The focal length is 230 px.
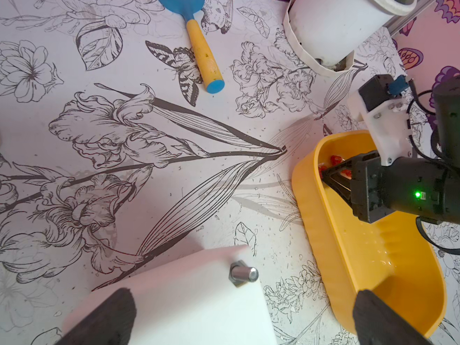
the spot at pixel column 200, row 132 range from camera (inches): 11.7
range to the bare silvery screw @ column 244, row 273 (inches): 5.9
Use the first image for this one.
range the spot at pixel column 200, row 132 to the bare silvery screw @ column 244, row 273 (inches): 7.5
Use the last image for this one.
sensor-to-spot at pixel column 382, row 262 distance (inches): 13.9
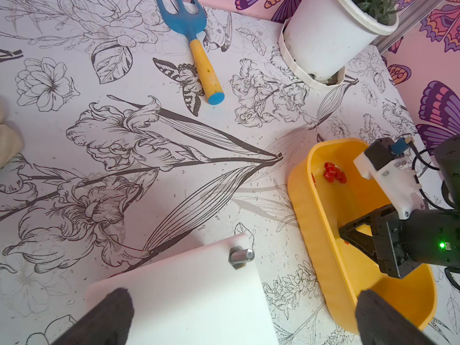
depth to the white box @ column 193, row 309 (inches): 6.0
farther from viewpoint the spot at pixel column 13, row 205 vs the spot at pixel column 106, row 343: spot at pixel column 13, row 205
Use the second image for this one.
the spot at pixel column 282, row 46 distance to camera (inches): 17.6
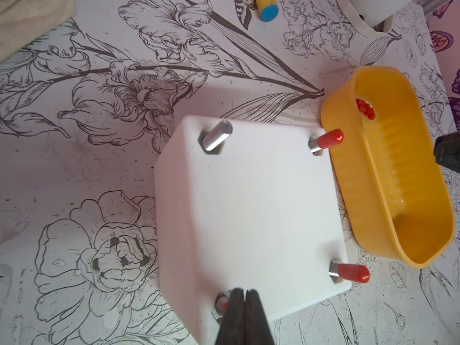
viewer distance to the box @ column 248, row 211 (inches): 5.1
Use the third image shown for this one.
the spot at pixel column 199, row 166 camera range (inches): 4.9
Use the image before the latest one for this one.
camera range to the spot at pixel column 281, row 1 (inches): 19.0
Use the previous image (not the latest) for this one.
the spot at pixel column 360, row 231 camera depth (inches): 13.5
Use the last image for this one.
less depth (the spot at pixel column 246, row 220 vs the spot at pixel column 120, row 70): spot at pixel column 246, row 220
